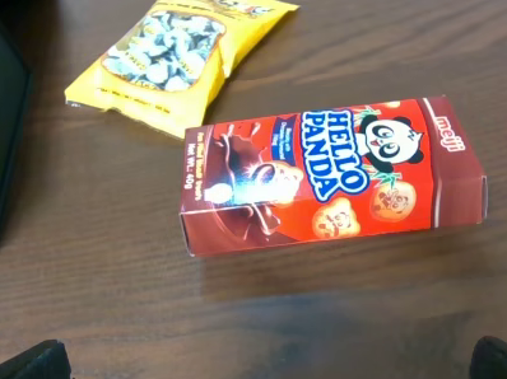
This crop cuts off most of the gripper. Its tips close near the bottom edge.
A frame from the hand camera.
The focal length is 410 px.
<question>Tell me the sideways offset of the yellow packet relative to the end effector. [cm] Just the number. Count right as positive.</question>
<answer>-7.4</answer>
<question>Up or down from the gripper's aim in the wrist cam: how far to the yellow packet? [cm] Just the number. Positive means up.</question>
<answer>4.2</answer>
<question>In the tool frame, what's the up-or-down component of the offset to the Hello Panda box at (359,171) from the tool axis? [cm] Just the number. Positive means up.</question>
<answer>1.2</answer>
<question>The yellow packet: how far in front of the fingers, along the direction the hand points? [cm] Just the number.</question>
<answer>22.1</answer>
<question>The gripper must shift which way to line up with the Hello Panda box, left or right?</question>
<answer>right</answer>
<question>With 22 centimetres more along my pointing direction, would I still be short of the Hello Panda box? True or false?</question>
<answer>false</answer>
